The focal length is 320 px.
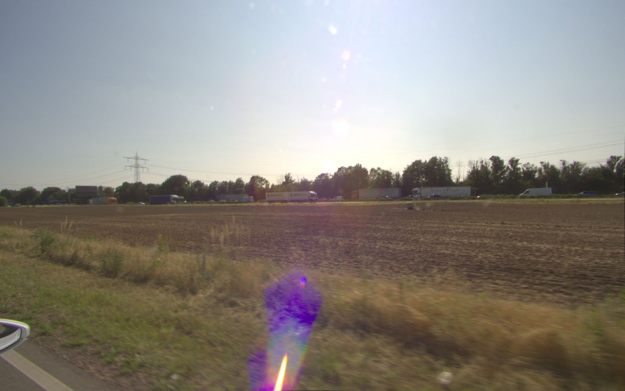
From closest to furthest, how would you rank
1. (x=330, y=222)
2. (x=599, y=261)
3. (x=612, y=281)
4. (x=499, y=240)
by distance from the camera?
(x=612, y=281) < (x=599, y=261) < (x=499, y=240) < (x=330, y=222)

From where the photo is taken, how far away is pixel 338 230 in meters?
16.3

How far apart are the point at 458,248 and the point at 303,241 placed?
19.3 ft

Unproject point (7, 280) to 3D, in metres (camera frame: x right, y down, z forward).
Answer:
(-5.97, 1.48, 6.25)

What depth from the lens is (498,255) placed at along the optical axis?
9.72 m

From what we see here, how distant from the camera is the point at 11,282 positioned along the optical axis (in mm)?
5996

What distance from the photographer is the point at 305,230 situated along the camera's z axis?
16822mm

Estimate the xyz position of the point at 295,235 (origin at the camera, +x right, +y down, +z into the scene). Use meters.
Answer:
(-0.82, 1.55, 15.08)

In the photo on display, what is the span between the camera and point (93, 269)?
24.4 ft

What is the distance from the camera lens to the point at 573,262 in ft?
27.9

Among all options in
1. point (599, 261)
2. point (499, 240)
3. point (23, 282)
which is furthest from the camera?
point (499, 240)

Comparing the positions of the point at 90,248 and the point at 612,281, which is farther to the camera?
the point at 90,248

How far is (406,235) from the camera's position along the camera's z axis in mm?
14206

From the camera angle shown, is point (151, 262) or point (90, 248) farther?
point (90, 248)

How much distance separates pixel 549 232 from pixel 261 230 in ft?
47.7

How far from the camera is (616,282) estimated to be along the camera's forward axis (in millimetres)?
6786

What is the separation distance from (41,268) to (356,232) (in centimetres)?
1170

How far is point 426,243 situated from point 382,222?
856cm

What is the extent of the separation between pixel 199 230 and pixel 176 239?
127 inches

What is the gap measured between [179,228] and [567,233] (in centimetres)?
2066

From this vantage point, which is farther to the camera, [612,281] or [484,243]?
[484,243]

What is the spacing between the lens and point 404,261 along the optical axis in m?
9.15

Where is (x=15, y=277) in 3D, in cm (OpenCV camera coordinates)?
(-608, 149, 653)
